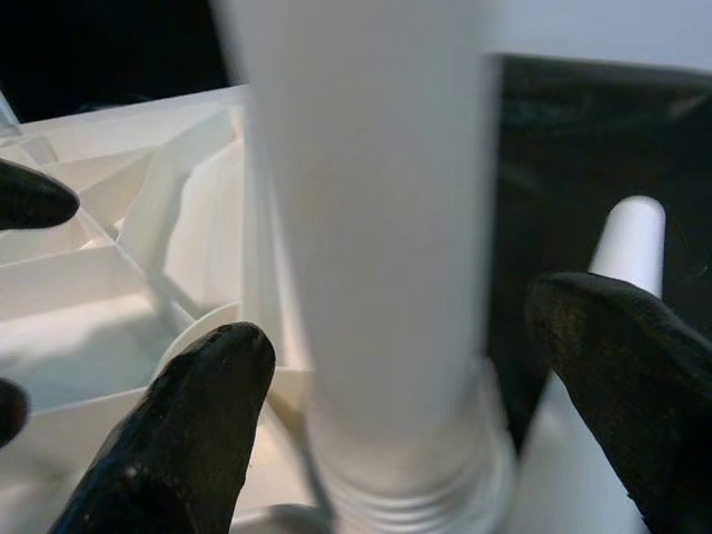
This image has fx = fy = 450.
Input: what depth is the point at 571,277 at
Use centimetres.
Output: That's 8.9cm.
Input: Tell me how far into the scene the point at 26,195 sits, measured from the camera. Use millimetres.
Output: About 150mm.
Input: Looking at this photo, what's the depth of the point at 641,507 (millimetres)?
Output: It's 70mm away.
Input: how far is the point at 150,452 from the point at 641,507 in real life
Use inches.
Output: Around 2.9in, point to point.
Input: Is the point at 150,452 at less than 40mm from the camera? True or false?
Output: False.
